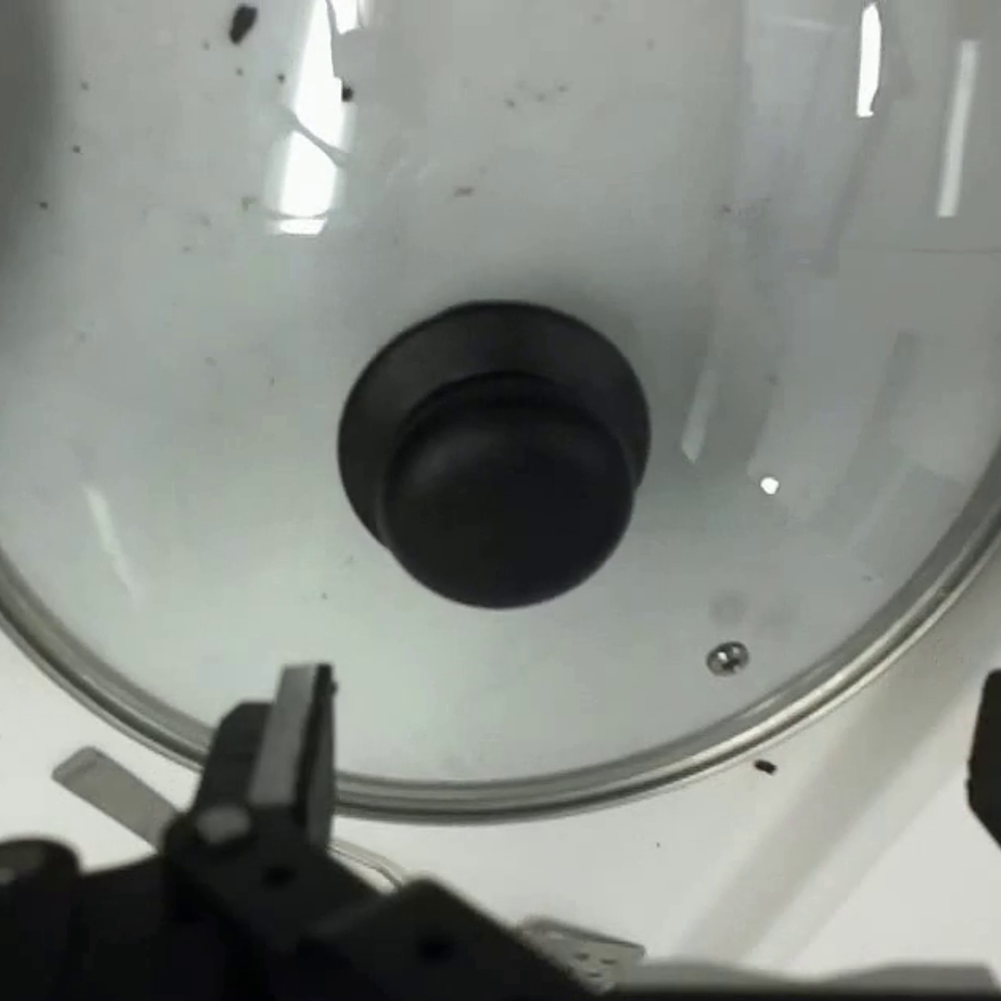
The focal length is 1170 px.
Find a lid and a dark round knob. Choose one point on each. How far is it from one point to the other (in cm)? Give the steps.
Lid: at (480, 337), depth ≈ 23.2 cm
Dark round knob: at (494, 416), depth ≈ 21.1 cm
Gap in the image plane ≈ 1.9 cm
Depth gap = 23.2 - 21.1 = 2.1 cm
Distance = √(gap in the image plane² + depth gap²) = √(1.9² + 2.1²) = 2.8 cm
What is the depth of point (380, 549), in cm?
27.6
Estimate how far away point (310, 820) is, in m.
0.125
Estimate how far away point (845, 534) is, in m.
0.275
